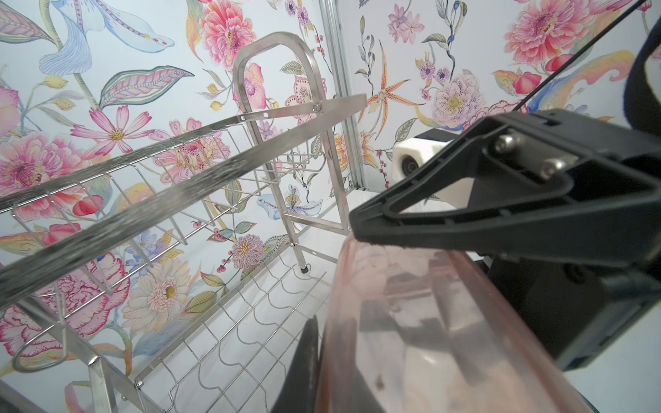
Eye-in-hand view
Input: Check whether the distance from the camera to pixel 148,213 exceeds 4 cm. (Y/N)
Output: Y.
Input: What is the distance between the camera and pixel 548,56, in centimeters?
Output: 45.2 cm.
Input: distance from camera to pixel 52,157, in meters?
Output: 0.342 m.
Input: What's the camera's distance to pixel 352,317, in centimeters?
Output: 8.1 cm.
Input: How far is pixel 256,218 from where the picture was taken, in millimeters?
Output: 625 mm.
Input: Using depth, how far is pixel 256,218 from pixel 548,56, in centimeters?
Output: 71.1 cm.
